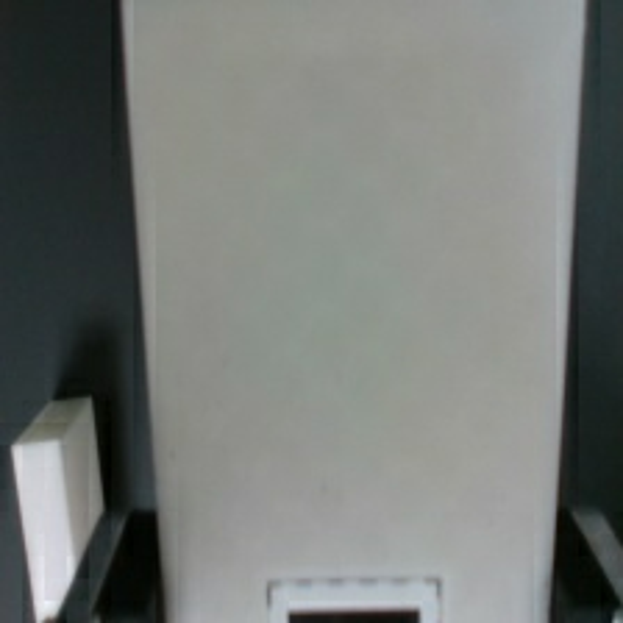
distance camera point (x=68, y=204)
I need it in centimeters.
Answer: Around 20.5 centimeters.
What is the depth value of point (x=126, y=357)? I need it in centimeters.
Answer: Around 21.6 centimeters.
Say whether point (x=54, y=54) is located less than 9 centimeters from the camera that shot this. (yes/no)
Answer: No.
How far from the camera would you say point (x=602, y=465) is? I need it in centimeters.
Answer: Around 22.9 centimeters.
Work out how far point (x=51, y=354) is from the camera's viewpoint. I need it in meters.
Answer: Around 0.214 meters.
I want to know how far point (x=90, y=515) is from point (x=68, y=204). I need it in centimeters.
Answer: Around 8.6 centimeters.
